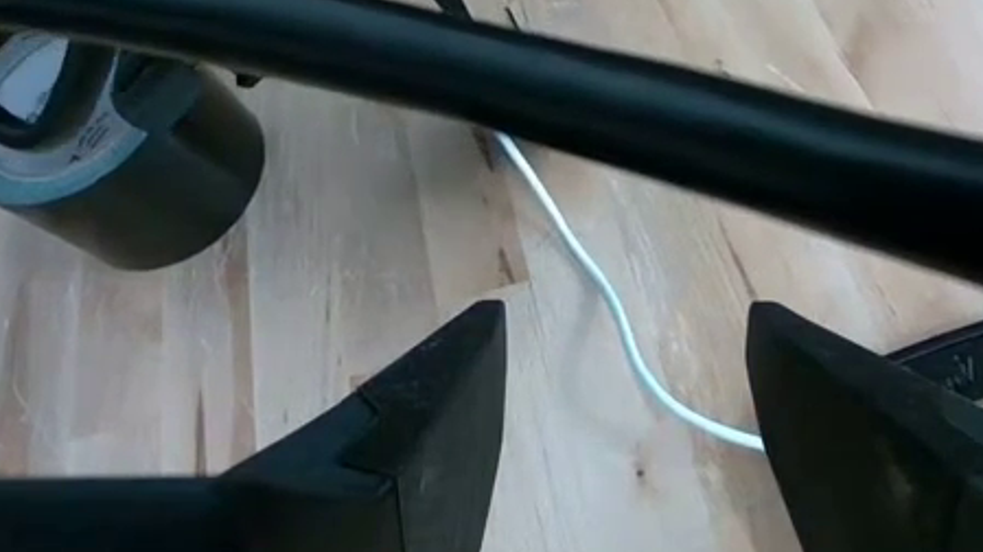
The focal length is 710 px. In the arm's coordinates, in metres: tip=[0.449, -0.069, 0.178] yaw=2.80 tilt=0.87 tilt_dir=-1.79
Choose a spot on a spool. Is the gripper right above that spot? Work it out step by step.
Spool: pixel (141, 187)
Spot straight below the gripper: (661, 488)
Gap right in the image ~ -0.211 m
Gap up in the image ~ 0.114 m
Image right, in the arm's axes = (cos(yaw), sin(yaw)) = (cos(2.80), sin(2.80)) = (-0.942, 0.335)
Image up, in the arm's axes = (-sin(yaw), cos(yaw)) = (-0.335, -0.942)
Move = gap right * image right + gap up * image up = -0.211 * (-0.942, 0.335) + 0.114 * (-0.335, -0.942) = (0.161, -0.178) m
Target = tip + move = (0.449, -0.069) + (0.161, -0.178) = (0.610, -0.247) m
Distance to move = sqrt(0.161**2 + (-0.178)**2) = 0.240 m
Lined up (within 0.02 m)? 0.240 >= 0.02, so no
